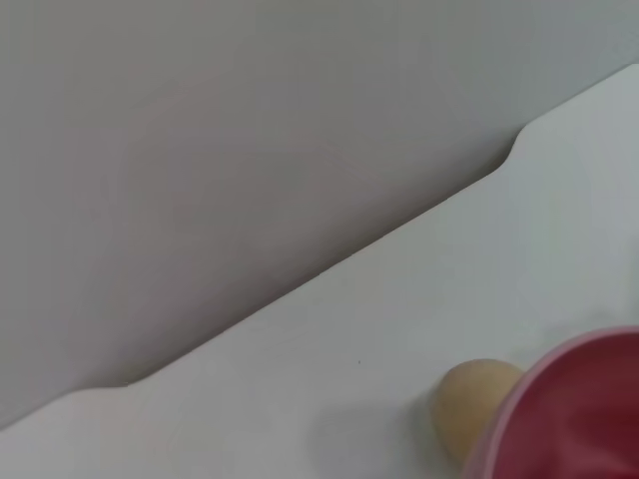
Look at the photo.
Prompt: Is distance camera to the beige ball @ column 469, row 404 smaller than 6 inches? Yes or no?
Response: no

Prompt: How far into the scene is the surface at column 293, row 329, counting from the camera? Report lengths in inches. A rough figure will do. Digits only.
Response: 16

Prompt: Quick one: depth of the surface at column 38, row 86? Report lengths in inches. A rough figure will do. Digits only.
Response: 11

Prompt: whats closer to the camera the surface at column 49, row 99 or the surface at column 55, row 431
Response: surface at column 49, row 99

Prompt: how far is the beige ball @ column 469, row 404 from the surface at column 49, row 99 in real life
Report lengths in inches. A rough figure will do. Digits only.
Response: 10

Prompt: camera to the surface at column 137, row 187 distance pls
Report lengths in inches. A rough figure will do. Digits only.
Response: 13

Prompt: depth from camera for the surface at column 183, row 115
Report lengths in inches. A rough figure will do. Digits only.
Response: 13

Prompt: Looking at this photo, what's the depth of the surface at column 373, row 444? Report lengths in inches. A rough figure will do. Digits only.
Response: 14

